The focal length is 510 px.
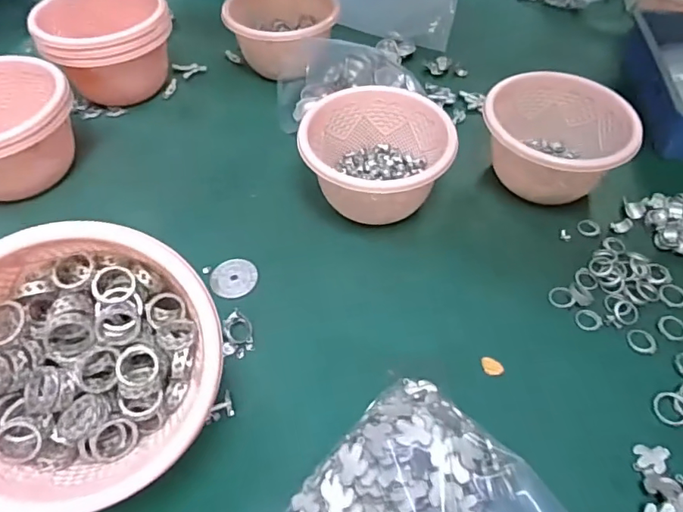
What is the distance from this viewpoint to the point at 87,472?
31.7 cm

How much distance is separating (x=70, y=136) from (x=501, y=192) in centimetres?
46.7

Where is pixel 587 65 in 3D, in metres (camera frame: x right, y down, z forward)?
(0.363, -0.280, 0.713)

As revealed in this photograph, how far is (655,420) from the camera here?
408mm

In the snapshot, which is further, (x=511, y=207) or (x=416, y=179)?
(x=511, y=207)

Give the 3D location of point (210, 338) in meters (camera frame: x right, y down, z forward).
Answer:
(-0.076, 0.046, 0.309)

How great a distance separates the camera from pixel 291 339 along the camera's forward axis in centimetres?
46.5

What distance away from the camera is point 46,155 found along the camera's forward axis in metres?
0.521

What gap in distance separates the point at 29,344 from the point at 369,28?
62.6cm

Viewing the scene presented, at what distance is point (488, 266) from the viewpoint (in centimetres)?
48.8

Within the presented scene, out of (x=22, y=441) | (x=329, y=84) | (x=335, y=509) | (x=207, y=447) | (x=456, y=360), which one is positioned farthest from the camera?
(x=329, y=84)

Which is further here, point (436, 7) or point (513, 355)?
point (436, 7)

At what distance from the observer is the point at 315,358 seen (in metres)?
0.466

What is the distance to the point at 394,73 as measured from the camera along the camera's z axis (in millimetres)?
598

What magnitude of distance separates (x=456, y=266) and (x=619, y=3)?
0.644 metres

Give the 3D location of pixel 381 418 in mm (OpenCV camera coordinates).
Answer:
(28, 110, 370)

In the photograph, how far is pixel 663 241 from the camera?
1.642 feet

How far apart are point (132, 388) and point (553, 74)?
48.7cm

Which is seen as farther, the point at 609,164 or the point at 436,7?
the point at 436,7

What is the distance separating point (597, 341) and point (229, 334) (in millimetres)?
313

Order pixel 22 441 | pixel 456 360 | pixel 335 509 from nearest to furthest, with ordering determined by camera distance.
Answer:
1. pixel 22 441
2. pixel 335 509
3. pixel 456 360

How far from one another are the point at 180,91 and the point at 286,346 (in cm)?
39.4

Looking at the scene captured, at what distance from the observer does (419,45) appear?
724mm
